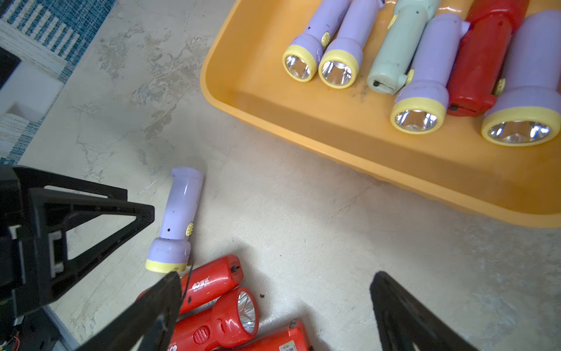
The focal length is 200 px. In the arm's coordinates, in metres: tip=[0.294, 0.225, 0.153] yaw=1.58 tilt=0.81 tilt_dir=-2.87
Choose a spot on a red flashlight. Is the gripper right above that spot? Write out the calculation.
Red flashlight: at (495, 17)
Where the gripper would land: (311, 261)
Offset right in the image: about 0.199 m
Offset up in the image: about 0.218 m
Image right, in the arm's axes = (cos(yaw), sin(yaw)) = (cos(1.58), sin(1.58)) = (-0.009, 1.000)
Image up, in the arm's axes = (-sin(yaw), cos(yaw)) = (-1.000, -0.009)
Move = offset right * image right + offset up * image up = 0.199 * (-0.009, 1.000) + 0.218 * (-1.000, -0.009) = (-0.220, 0.197) m
Target = tip + move = (0.294, 0.225) + (-0.220, 0.197) = (0.074, 0.422) m
Length of the move = sqrt((-0.220)^2 + 0.197^2) = 0.295 m
Lined up (within 0.02 m)? 0.295 >= 0.02, so no
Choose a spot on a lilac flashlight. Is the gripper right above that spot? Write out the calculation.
Lilac flashlight: at (170, 249)
Where the gripper would land: (311, 261)
Offset right in the image: about -0.160 m
Offset up in the image: about 0.010 m
Image right, in the arm's axes = (cos(yaw), sin(yaw)) = (cos(1.58), sin(1.58)) = (-0.009, 1.000)
Image up, in the arm's axes = (-sin(yaw), cos(yaw)) = (-1.000, -0.009)
Move = offset right * image right + offset up * image up = -0.160 * (-0.009, 1.000) + 0.010 * (-1.000, -0.009) = (-0.009, -0.160) m
Target = tip + move = (0.294, 0.225) + (-0.009, -0.160) = (0.285, 0.065) m
Length of the move = sqrt((-0.009)^2 + (-0.160)^2) = 0.160 m
Lined up (within 0.02 m)? 0.160 >= 0.02, so no
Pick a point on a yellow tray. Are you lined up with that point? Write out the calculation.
Yellow tray: at (501, 182)
Where the gripper would land: (311, 261)
Offset right in the image: about 0.188 m
Offset up in the image: about 0.071 m
Image right, in the arm's axes = (cos(yaw), sin(yaw)) = (cos(1.58), sin(1.58)) = (-0.009, 1.000)
Image up, in the arm's axes = (-sin(yaw), cos(yaw)) = (-1.000, -0.009)
Move = offset right * image right + offset up * image up = 0.188 * (-0.009, 1.000) + 0.071 * (-1.000, -0.009) = (-0.073, 0.187) m
Target = tip + move = (0.294, 0.225) + (-0.073, 0.187) = (0.221, 0.412) m
Length of the move = sqrt((-0.073)^2 + 0.187^2) = 0.201 m
Lined up (within 0.02 m)? 0.201 >= 0.02, so no
